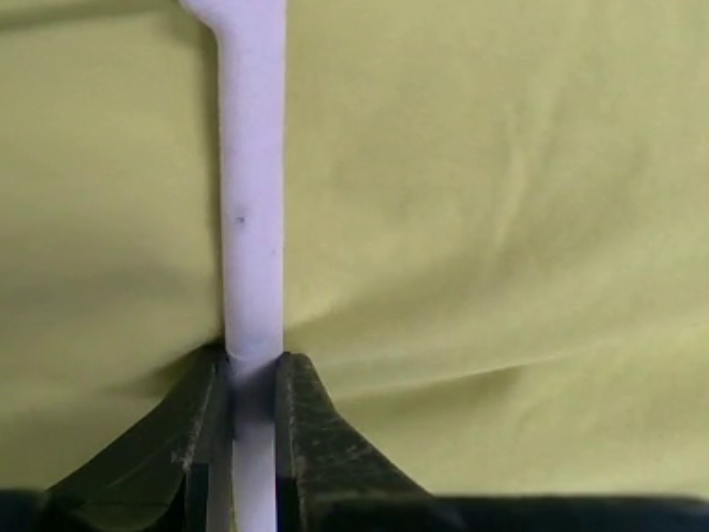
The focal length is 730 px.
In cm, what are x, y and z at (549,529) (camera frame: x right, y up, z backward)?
(0.9, -1.2, -3.4)

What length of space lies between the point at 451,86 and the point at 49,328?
0.086m

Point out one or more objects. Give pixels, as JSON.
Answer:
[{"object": "hanger", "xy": [252, 110]}]

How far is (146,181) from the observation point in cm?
11.8

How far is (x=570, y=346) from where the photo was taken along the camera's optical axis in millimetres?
180

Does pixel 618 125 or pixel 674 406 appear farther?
pixel 674 406

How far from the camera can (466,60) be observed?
5.59 inches

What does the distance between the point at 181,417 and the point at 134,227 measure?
36mm

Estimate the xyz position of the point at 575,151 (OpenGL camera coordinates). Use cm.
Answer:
(4.5, 2.3, -15.5)

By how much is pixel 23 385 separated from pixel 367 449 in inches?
2.57

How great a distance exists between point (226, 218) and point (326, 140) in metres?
0.024

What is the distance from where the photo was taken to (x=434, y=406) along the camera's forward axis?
0.571 ft

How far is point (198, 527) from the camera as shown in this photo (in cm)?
6.7

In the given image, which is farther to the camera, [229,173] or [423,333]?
[423,333]

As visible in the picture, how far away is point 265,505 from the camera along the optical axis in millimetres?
141

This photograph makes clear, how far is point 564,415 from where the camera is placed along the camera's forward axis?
0.627 ft

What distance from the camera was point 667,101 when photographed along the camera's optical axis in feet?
0.521

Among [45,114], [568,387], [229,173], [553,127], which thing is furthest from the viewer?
[568,387]
